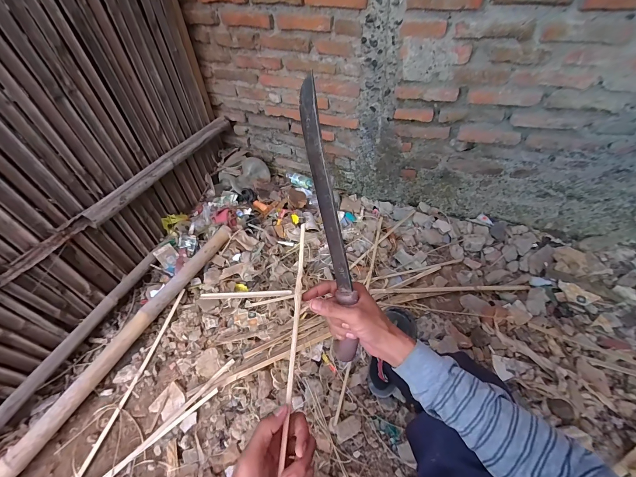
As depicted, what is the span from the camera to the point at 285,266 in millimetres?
1167

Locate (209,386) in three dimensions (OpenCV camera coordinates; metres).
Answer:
(-0.348, 0.477, 0.910)

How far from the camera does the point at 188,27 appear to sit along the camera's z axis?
1226mm

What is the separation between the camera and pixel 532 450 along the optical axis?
0.327m

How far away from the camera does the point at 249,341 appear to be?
100.0 cm

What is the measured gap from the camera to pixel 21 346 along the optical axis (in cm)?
86.2

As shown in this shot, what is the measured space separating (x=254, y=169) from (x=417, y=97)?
2.780 ft

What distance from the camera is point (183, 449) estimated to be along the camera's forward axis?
0.823 m

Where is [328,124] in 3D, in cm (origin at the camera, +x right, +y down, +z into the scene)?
(4.6, -50.8, 126.5)

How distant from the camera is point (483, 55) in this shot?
0.934 metres

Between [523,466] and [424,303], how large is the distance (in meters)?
0.800

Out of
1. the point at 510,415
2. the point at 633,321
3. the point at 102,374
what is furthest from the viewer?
the point at 633,321

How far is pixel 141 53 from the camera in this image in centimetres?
101.4

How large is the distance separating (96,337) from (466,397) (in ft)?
4.021

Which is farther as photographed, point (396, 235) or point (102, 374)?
point (396, 235)

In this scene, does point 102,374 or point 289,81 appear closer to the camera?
point 102,374

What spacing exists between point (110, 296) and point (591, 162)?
1897mm

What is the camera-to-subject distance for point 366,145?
1.254 m

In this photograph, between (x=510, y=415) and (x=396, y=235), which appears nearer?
(x=510, y=415)

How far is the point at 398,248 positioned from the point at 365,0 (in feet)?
2.968

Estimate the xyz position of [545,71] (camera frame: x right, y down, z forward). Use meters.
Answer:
(0.737, -0.543, 0.918)

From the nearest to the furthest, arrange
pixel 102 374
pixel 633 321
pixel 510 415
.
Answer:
pixel 510 415, pixel 102 374, pixel 633 321

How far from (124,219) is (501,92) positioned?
1466 millimetres
